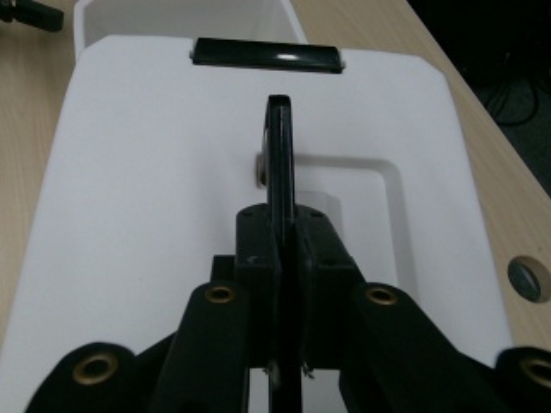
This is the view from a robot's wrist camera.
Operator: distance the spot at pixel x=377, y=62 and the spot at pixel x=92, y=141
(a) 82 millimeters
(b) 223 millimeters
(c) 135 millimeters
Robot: c
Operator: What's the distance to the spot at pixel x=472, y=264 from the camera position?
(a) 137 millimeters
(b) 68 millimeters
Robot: a
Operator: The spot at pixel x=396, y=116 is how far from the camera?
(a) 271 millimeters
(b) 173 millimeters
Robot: b
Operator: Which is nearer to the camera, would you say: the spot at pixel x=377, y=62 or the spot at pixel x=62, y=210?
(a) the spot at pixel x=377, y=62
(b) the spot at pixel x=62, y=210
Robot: b
